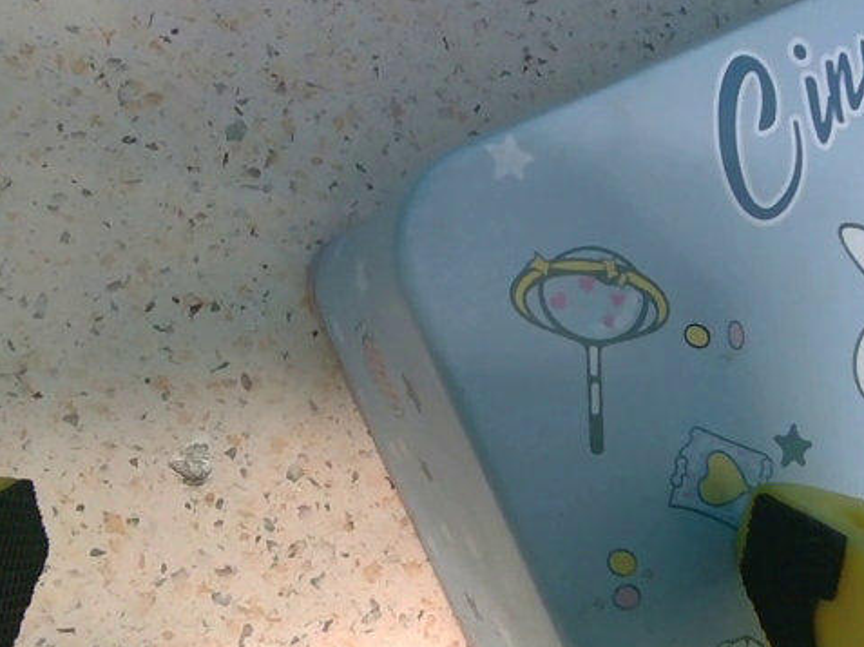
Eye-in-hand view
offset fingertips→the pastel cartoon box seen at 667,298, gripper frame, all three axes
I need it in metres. right 0.037 metres, up 0.026 metres and forward 0.013 metres
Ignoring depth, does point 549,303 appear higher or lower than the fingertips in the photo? higher
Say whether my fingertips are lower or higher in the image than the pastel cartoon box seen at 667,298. lower
